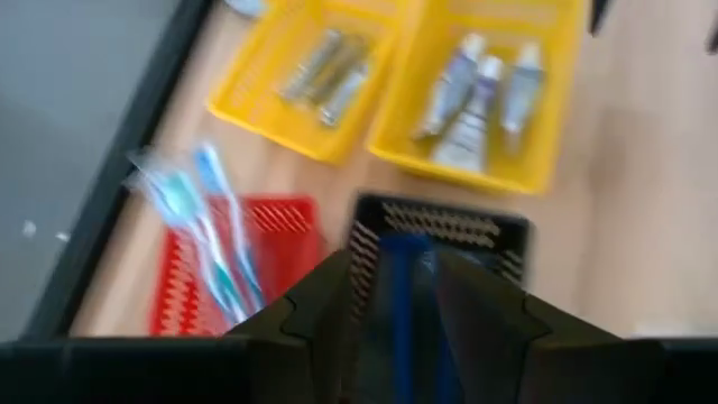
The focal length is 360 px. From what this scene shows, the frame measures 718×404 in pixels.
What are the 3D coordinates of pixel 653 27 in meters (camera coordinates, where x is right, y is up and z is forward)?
(0.234, 0.143, 0.288)

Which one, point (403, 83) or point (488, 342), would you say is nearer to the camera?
point (488, 342)

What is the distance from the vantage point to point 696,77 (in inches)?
10.68

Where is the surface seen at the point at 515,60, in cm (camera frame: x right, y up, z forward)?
(12.5, 11.8, 29.3)

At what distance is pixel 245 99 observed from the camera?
30.7 cm

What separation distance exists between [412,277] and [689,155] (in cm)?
21.7

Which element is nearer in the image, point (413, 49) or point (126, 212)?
point (413, 49)

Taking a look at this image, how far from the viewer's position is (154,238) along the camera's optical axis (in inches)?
12.74

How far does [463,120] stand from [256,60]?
0.582 feet

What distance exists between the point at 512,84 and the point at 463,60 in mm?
42

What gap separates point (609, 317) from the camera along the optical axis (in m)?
0.239

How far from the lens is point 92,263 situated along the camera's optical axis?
0.318 meters

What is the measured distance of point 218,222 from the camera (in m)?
0.246

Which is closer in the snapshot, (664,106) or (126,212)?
(664,106)

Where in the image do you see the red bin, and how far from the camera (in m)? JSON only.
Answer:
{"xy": [181, 282], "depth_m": 0.248}

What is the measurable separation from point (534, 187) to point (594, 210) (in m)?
0.080

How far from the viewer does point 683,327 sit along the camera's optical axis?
0.755 ft

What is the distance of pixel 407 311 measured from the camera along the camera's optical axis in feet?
0.818
